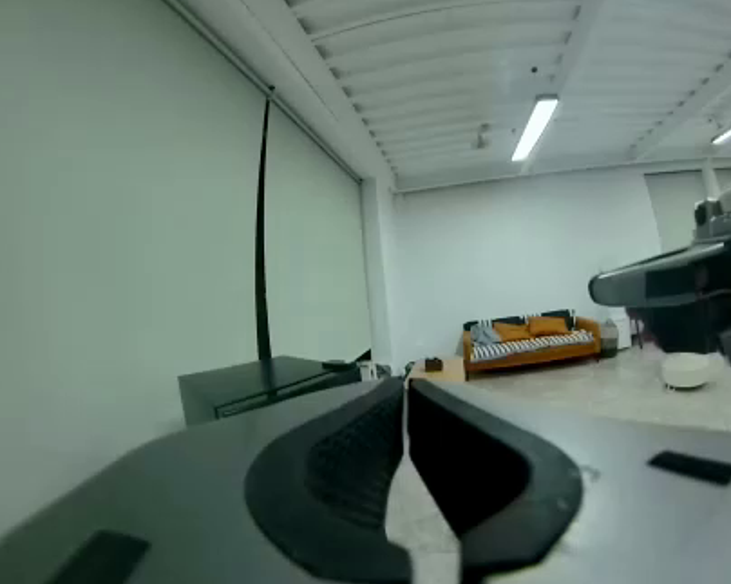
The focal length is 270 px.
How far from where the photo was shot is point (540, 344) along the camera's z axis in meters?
3.100

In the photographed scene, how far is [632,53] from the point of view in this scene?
3.543 feet

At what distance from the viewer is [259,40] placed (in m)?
1.097

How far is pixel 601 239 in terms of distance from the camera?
3211mm

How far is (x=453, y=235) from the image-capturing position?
392.8 cm

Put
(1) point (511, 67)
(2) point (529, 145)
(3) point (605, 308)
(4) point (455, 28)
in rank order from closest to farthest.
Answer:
(4) point (455, 28), (1) point (511, 67), (2) point (529, 145), (3) point (605, 308)

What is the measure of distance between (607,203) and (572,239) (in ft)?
2.948

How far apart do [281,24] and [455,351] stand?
419.1 centimetres

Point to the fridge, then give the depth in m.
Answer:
(270, 382), 0.707 m

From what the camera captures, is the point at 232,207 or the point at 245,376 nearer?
the point at 245,376

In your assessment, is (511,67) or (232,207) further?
(511,67)

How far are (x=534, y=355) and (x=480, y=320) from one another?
3.145ft

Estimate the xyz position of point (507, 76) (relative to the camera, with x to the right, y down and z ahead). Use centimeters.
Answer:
(118.3, -182.4, 169.1)

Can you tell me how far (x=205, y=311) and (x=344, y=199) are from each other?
1.969 m

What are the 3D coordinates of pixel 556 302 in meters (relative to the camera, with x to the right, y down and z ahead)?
(2.788, 0.245, 3.489)

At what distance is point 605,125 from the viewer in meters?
2.250

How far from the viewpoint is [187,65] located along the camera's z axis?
0.921m

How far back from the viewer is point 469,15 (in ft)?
3.723
